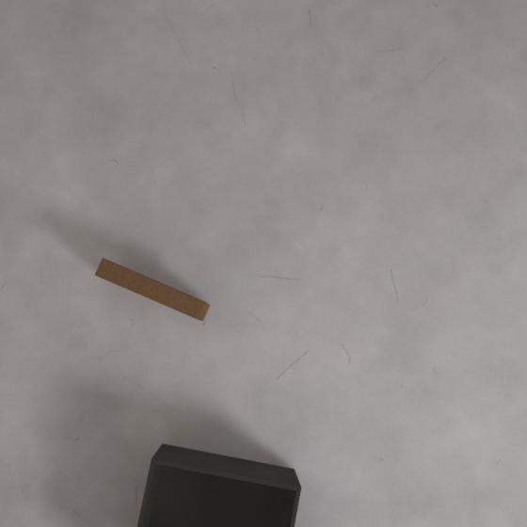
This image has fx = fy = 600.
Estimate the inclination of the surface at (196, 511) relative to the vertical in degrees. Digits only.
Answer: 90
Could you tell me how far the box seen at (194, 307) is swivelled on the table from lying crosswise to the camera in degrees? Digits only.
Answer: 23
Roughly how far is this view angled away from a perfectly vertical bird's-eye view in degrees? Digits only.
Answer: 7
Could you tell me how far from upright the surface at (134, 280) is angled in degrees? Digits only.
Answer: 90
